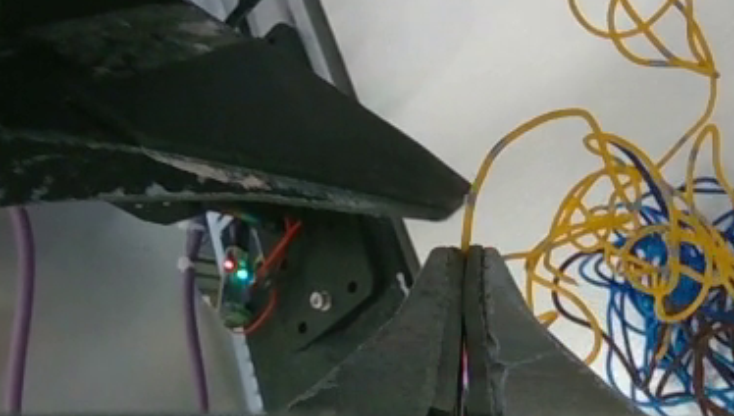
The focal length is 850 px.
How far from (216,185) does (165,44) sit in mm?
37

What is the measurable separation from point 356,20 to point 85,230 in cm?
29.0

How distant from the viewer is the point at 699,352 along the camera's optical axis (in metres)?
0.295

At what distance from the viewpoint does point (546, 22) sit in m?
0.397

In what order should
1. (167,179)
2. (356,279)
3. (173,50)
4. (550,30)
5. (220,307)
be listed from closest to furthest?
(167,179) < (173,50) < (550,30) < (356,279) < (220,307)

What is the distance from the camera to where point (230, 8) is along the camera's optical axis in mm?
586

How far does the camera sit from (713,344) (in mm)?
303

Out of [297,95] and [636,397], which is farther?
[636,397]

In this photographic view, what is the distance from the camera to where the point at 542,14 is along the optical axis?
0.400 m

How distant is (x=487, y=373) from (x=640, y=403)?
255 mm

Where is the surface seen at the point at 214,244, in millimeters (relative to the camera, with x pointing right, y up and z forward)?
(-91, -22, 538)

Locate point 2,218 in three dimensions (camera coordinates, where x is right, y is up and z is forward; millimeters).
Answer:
(-306, -8, 766)

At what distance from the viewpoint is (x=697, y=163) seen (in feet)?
1.077

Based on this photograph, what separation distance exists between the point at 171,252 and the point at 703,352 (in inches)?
14.77

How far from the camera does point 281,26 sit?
52.9 centimetres

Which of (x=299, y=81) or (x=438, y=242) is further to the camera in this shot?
(x=438, y=242)

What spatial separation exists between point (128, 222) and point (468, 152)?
299 millimetres

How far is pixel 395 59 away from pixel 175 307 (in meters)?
0.219

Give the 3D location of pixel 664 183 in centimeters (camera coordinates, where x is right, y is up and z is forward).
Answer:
(12.1, 1.0, 33.3)

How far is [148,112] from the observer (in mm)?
154

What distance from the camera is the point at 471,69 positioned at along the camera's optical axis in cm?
42.5

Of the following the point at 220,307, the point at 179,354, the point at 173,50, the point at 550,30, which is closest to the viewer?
the point at 173,50

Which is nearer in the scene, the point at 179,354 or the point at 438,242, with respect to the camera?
the point at 438,242
